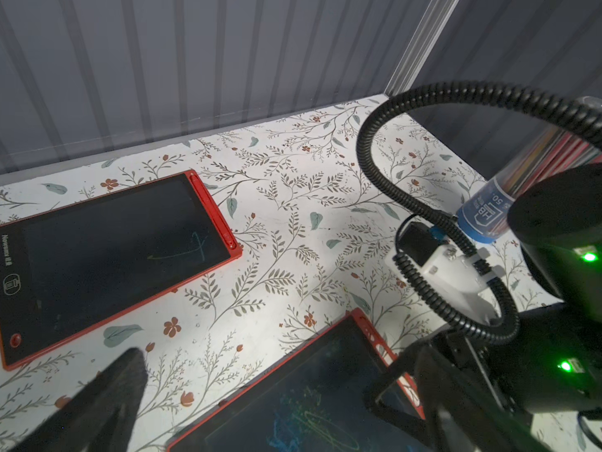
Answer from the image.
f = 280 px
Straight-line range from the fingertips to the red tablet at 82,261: 281 millimetres.
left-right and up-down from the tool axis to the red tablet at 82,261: 204 millimetres left / 93 millimetres down.
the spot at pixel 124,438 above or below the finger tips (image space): Below.
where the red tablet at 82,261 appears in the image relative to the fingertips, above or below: Above.
